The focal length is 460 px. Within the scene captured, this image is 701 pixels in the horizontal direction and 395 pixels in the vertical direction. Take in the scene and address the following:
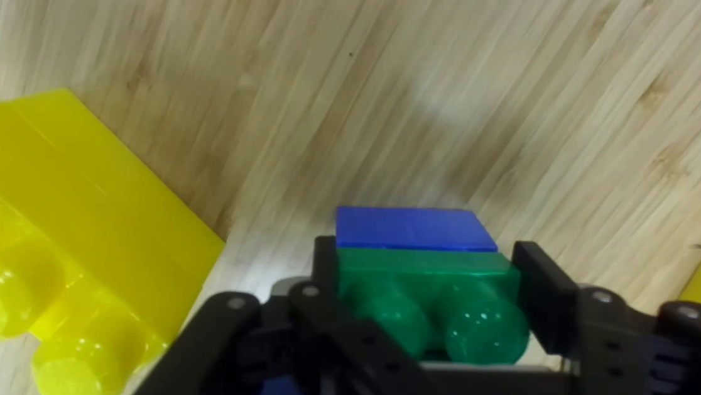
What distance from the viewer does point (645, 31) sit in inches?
7.37

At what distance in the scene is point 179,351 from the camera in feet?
0.311

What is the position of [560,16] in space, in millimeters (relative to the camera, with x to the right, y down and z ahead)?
(83, -71, 184)

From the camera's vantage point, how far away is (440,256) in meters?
0.160

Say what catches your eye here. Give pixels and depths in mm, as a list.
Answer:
- green brick (431, 288): 146 mm

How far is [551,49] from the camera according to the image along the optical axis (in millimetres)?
189

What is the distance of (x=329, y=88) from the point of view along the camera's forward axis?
19.1cm

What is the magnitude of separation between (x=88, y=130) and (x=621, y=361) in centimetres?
19.0

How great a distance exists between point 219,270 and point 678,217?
8.58 inches

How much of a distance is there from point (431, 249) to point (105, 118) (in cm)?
14.3

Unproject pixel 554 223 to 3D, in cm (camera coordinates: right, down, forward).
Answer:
(9.6, 1.2, 21.7)

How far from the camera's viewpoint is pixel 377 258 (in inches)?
6.07

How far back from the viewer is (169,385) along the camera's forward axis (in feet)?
0.279

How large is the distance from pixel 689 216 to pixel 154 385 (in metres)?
0.237

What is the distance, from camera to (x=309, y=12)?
180mm

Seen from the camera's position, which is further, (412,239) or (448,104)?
(448,104)

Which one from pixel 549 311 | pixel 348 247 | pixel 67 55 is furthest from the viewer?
pixel 67 55

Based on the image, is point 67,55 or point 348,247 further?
point 67,55
